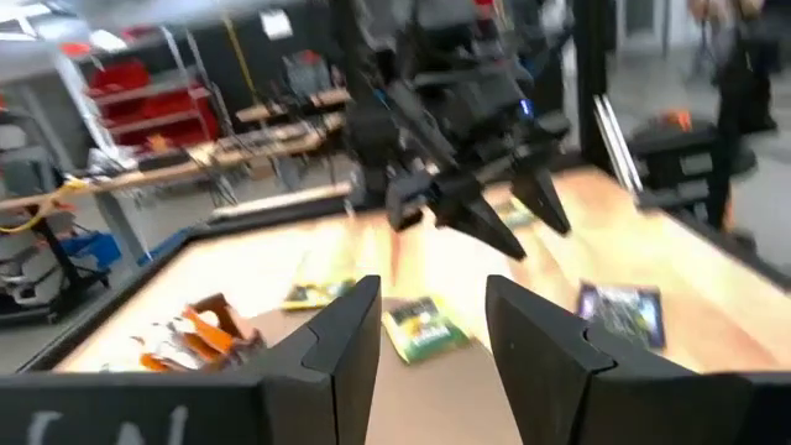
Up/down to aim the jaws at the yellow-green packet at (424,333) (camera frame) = Down.
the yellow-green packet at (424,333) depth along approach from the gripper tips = 8.2 in.
